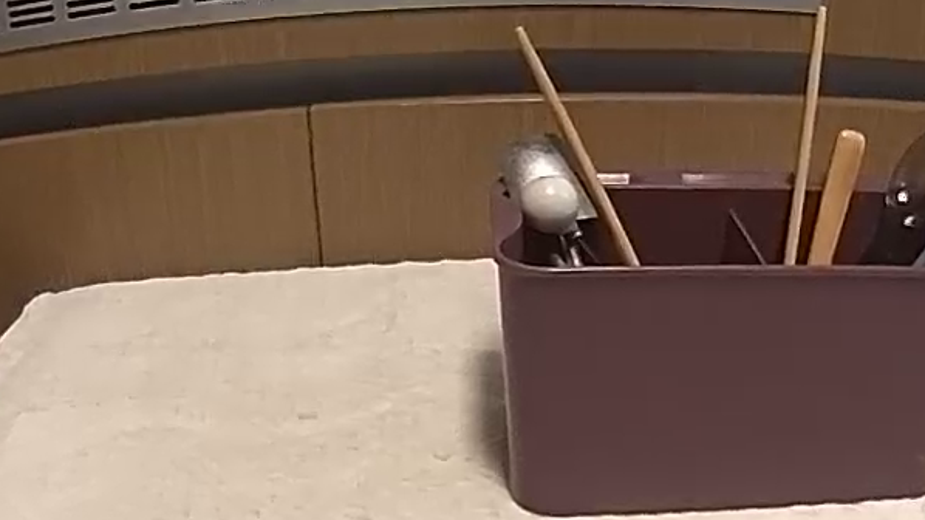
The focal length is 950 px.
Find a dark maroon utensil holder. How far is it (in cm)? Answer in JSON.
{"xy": [696, 379], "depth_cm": 32.8}
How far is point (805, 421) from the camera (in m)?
0.341
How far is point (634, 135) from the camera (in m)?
0.528
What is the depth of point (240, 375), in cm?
43.6
